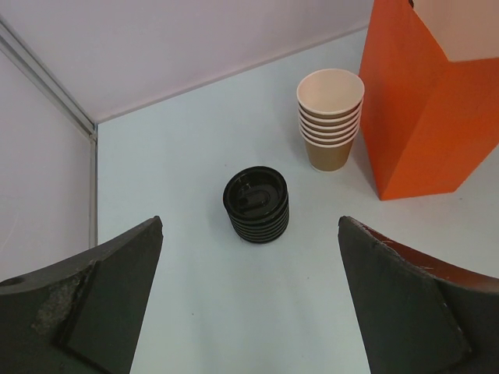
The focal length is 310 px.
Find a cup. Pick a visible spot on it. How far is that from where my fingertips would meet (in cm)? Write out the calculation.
Where the fingertips would meet: at (248, 225), depth ≈ 14.9 cm
Cup: at (330, 93), depth ≈ 43.8 cm
Ahead = object depth - fingertip depth = 43.8 - 14.9 = 28.9 cm
Right of the fingertips ≈ 11.4 cm
Down from the fingertips ≈ -15.5 cm
Distance = √(ahead² + right² + down²) = √(28.9² + 11.4² + (-15.5)²) = 34.7 cm
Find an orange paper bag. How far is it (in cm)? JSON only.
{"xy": [430, 65], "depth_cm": 27.7}
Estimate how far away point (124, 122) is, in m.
0.679
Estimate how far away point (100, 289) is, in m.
0.090
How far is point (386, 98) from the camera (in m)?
0.399
